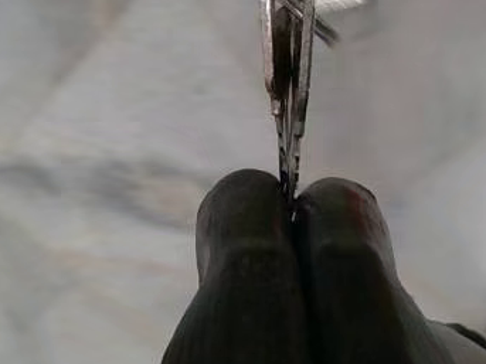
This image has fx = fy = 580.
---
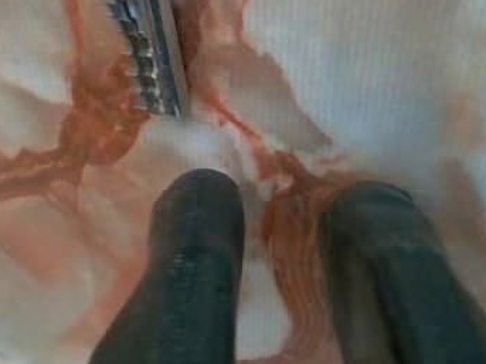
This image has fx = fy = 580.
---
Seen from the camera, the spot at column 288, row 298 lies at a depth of 5.0in.
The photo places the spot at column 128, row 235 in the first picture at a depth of 26.9in.
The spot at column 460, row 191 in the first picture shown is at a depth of 25.7in.
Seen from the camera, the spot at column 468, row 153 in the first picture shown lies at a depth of 25.8in.
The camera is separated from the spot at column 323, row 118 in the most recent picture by 4.1in.
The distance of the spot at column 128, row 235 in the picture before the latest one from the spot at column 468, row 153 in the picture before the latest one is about 16.0in.
